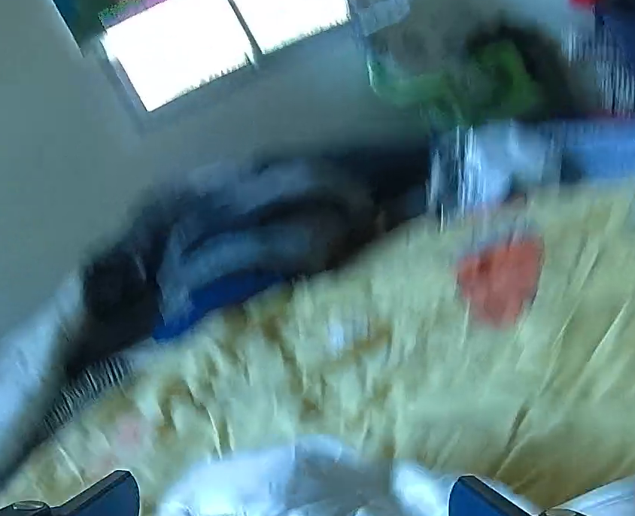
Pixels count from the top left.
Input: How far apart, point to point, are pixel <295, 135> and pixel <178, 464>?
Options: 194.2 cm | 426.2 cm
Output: 194.2 cm
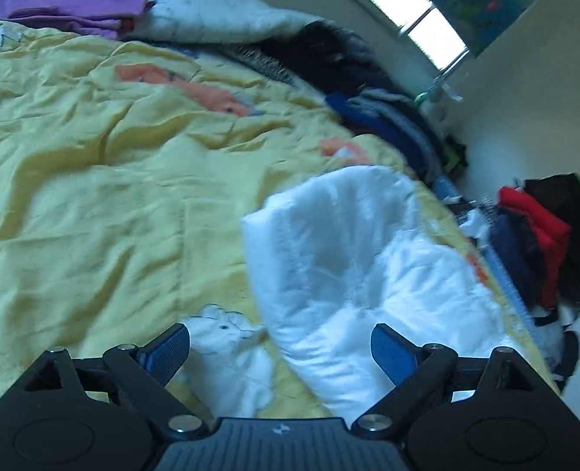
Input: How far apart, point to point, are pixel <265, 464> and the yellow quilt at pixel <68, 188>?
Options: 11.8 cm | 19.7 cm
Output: 19.7 cm
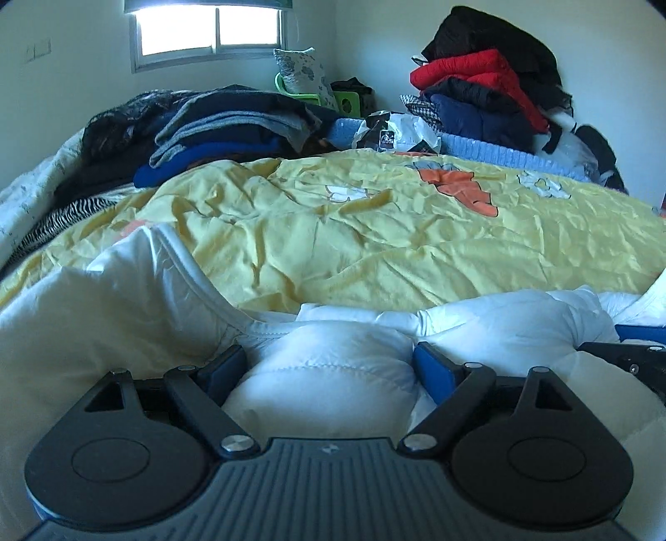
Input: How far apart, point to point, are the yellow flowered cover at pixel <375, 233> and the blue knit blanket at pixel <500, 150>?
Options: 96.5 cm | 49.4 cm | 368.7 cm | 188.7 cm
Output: 49.4 cm
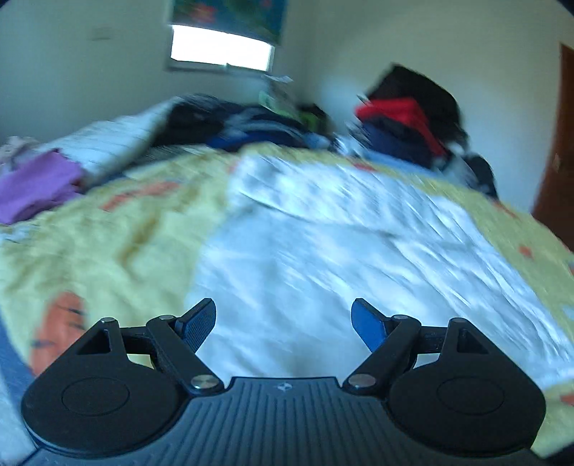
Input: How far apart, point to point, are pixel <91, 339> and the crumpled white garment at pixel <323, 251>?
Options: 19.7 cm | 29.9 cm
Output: 29.9 cm
